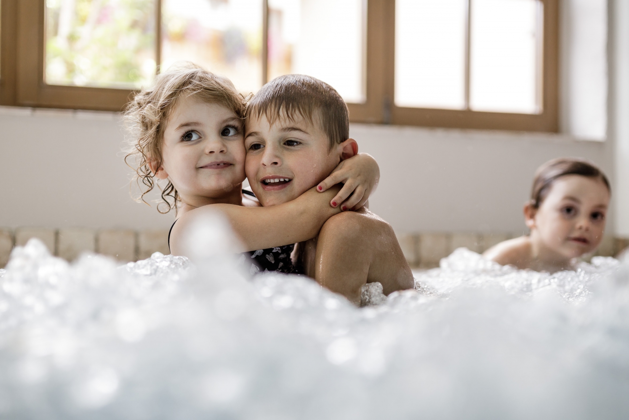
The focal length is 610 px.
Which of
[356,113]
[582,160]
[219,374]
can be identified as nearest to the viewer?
[219,374]

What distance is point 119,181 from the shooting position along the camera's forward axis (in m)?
2.17

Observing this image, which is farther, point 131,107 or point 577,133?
point 577,133

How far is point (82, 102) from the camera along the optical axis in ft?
7.52

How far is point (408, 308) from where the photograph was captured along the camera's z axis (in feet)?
2.54

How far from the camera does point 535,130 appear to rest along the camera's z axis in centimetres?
275

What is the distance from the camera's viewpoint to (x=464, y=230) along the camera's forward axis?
2.50 meters

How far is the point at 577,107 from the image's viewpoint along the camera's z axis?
270cm

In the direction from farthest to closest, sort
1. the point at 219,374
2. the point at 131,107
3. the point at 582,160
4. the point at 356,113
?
the point at 356,113, the point at 582,160, the point at 131,107, the point at 219,374

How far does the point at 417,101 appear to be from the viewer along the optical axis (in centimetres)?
310

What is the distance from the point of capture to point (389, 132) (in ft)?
7.92

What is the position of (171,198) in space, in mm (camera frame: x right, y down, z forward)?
(-528, -43, 2239)

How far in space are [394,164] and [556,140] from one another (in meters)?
0.73

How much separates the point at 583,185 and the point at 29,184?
1860 mm

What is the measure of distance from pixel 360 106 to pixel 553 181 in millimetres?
868

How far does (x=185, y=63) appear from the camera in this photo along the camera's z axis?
4.90ft

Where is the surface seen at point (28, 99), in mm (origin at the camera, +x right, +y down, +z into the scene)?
(-1046, -405, 2243)

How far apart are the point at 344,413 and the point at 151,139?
104cm

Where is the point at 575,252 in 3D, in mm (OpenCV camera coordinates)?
(832, 136, 1914)

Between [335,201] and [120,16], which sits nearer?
[335,201]

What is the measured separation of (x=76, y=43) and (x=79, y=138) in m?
1.44

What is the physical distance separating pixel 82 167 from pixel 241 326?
74.7 inches

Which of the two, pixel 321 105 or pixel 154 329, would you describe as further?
pixel 321 105
